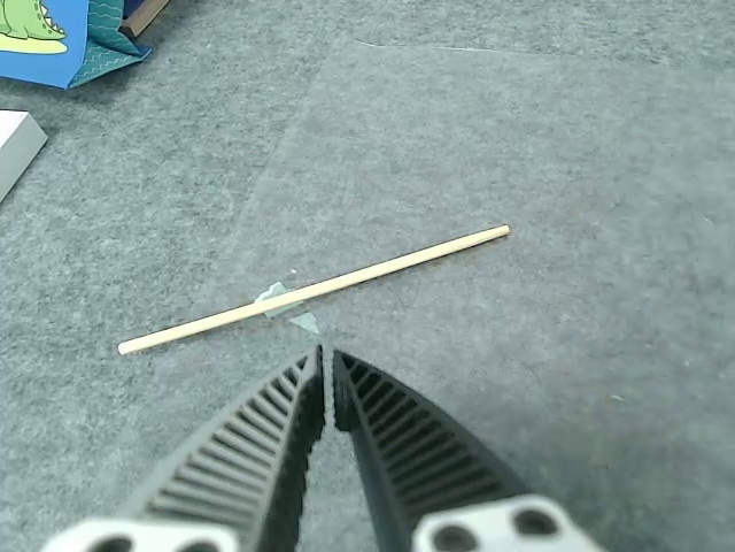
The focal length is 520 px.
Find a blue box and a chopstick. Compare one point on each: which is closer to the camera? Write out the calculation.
Blue box: pixel (69, 39), depth ≈ 32.8 cm
Chopstick: pixel (316, 289), depth ≈ 24.8 cm
Depths: 24.8 < 32.8
Closer: chopstick
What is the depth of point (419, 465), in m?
0.09
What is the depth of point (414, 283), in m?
0.25
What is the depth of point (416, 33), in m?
0.36
